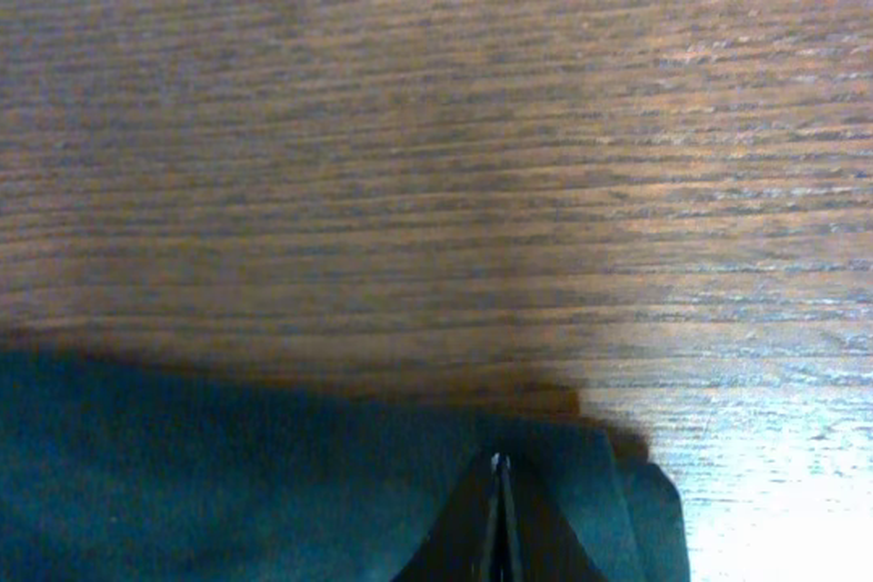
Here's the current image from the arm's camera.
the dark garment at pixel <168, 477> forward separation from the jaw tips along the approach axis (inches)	0.5
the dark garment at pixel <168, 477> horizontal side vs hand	left
